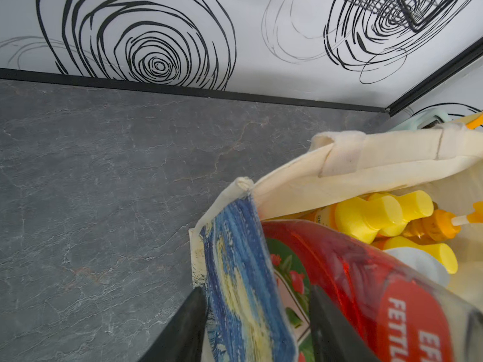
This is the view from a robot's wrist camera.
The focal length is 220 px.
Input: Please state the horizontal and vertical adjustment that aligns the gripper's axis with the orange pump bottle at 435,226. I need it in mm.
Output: 219 mm to the right, 89 mm down
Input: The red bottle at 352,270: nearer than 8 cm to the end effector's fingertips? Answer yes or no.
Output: Yes
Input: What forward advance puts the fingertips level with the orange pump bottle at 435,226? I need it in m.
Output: Approximately 0.15 m
